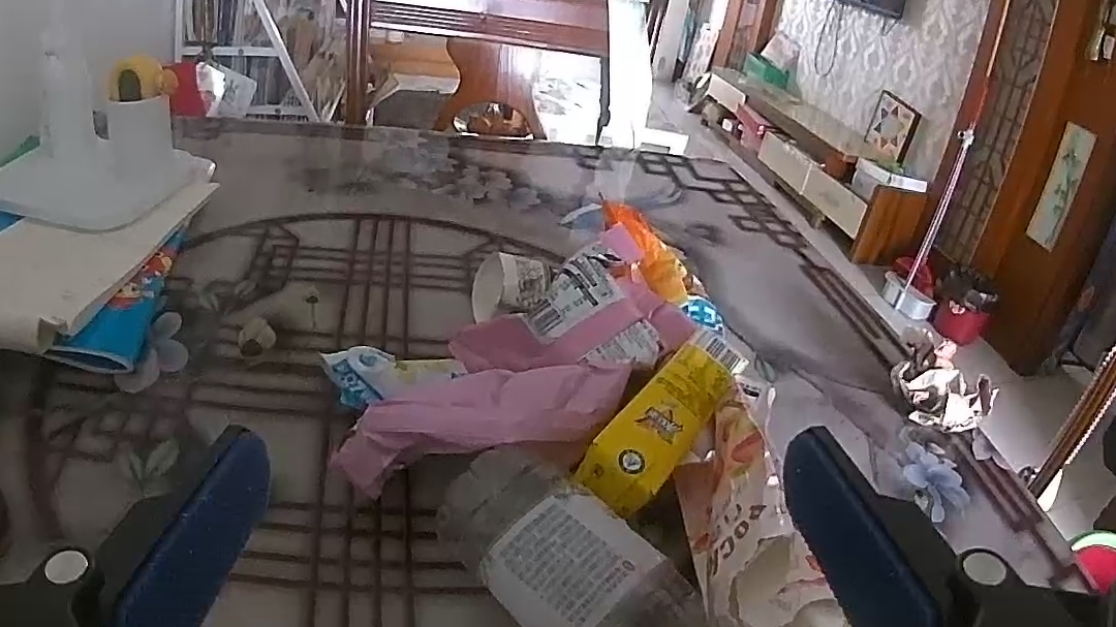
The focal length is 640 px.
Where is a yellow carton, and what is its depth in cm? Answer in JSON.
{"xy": [658, 430], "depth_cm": 28.8}
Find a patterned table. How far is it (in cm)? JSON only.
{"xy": [343, 617], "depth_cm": 23.3}
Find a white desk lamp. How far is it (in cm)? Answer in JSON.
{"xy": [74, 140], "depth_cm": 44.5}
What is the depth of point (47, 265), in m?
0.36
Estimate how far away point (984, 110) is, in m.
2.06
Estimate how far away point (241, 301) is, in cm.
41.3
